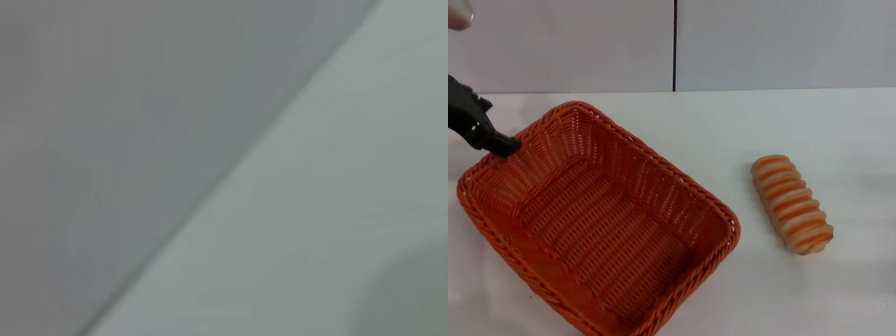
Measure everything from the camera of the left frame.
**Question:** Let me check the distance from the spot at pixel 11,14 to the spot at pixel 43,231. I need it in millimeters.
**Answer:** 78 mm.

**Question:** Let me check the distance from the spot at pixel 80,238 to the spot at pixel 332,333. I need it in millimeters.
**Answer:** 87 mm.

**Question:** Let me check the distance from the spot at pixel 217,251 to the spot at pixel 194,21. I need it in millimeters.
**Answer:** 93 mm.

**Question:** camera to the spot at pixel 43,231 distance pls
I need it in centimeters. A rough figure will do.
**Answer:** 30 cm.

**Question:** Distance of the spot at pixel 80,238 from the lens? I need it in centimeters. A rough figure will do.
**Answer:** 31 cm.

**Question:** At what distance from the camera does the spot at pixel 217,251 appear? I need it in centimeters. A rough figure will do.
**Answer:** 36 cm.

